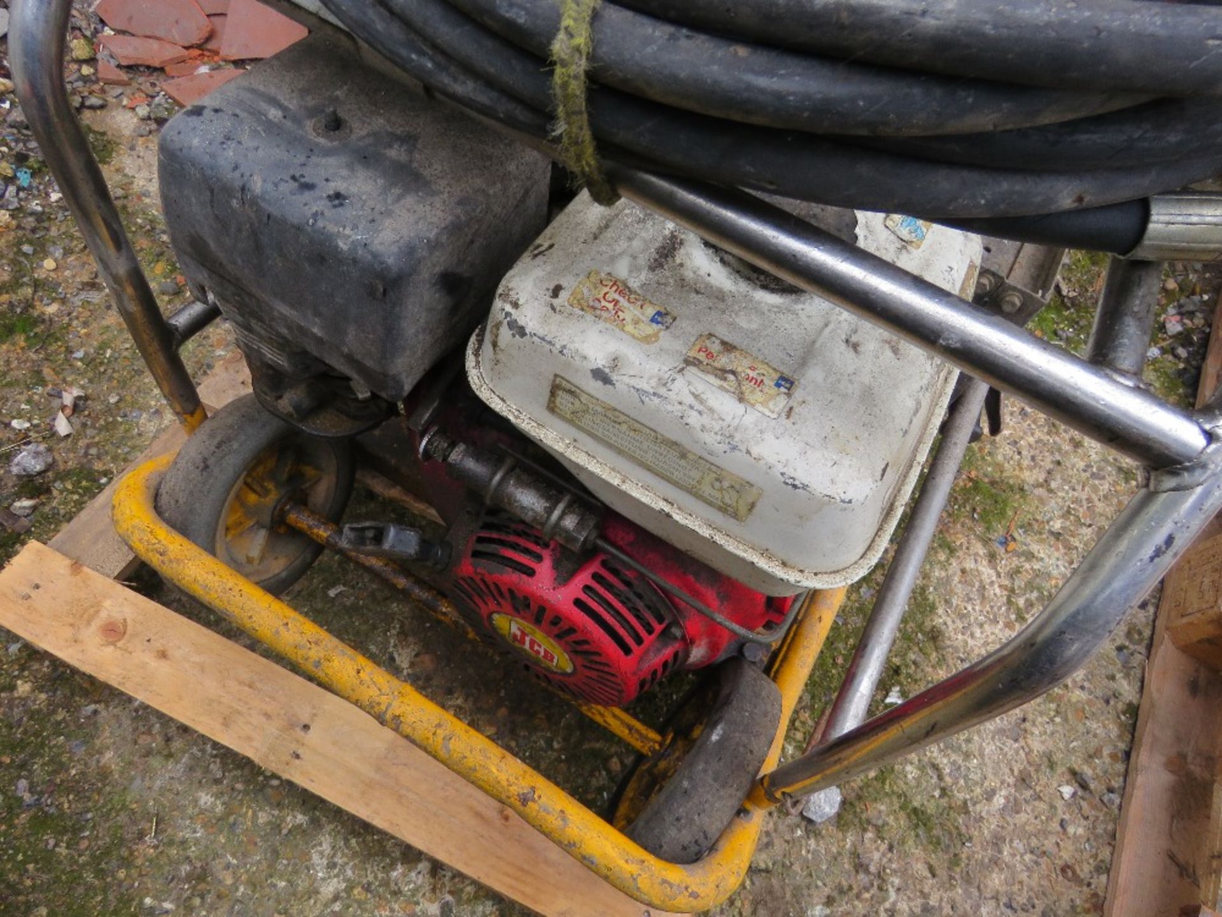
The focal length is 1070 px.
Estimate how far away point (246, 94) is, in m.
0.742
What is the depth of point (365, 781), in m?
1.037
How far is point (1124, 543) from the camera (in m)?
0.562
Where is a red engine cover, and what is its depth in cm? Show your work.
Pixel: (600, 609)
Endpoints: (454, 582), (779, 619)
Size in pixels = √((779 − 454)² + (619 − 582)²) = 327 px
Physical size ≈ 26.9 cm
Depth = focal length × physical size / size in pixels = 1070 × 26.9 / 327 = 88.0 cm
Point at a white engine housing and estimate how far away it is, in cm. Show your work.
Pixel: (720, 391)
Endpoints: (492, 311), (921, 461)
Size in pixels = √((921 − 492)² + (461 − 311)²) = 454 px
Physical size ≈ 30.9 cm
Depth = focal length × physical size / size in pixels = 1070 × 30.9 / 454 = 72.8 cm
